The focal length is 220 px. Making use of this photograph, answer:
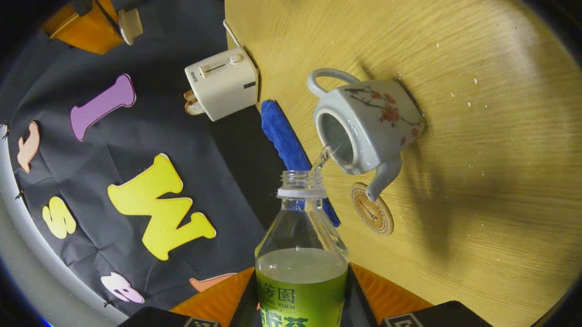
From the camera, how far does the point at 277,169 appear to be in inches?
25.03

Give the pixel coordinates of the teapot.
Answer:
(366,125)

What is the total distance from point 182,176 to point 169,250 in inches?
11.67

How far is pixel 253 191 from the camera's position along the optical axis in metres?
0.62

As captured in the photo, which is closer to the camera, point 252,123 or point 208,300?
point 208,300

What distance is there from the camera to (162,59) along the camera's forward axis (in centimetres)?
51.6

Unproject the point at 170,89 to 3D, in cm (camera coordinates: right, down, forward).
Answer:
(-38.3, -27.6, 55.2)

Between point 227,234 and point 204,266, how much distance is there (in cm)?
17.9

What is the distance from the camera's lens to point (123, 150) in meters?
0.52

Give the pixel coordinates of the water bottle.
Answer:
(300, 283)

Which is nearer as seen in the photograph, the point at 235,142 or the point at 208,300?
the point at 208,300

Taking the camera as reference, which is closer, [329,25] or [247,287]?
[247,287]

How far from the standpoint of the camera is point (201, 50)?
1.864 ft

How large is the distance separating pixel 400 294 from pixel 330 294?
3.7 cm

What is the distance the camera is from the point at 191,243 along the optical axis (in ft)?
1.92

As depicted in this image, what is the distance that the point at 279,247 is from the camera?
101 millimetres

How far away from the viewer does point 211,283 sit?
60.2 cm

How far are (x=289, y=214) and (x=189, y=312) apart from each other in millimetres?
79

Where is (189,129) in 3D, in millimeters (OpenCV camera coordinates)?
(-302, -119, 569)
